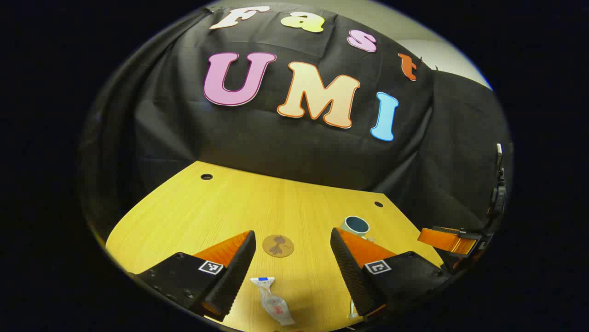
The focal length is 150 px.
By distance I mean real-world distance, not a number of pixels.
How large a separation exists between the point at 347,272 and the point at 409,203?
3.109ft

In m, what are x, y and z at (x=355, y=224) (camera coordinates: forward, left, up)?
(0.342, -0.159, -0.161)

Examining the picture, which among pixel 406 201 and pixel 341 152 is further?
pixel 406 201

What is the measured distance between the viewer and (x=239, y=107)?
52.4 centimetres

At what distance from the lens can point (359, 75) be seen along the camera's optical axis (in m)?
0.501

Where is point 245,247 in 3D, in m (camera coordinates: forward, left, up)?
(0.101, 0.040, -0.072)

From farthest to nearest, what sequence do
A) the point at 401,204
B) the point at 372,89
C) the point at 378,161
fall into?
the point at 401,204 > the point at 378,161 > the point at 372,89

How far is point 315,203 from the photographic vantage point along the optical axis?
54.9 cm

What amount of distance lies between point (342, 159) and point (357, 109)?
0.275 meters

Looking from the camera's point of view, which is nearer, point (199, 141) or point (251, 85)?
point (251, 85)

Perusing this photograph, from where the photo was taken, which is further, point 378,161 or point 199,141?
point 378,161

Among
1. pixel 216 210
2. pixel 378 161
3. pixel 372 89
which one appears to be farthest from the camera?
pixel 378 161

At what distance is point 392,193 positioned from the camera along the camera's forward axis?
2.460 feet

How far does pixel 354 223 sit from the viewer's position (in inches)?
13.47

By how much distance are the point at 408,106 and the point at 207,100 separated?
1005 mm

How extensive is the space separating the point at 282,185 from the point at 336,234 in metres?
0.510

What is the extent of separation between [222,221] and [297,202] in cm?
27.9

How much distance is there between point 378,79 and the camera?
19.83 inches

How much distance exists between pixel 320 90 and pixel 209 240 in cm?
69.3

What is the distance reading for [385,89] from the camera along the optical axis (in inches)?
20.67

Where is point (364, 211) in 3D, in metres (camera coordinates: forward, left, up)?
(0.549, -0.296, -0.199)

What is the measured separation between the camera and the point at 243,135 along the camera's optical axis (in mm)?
584

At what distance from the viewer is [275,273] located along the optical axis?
23.5 cm
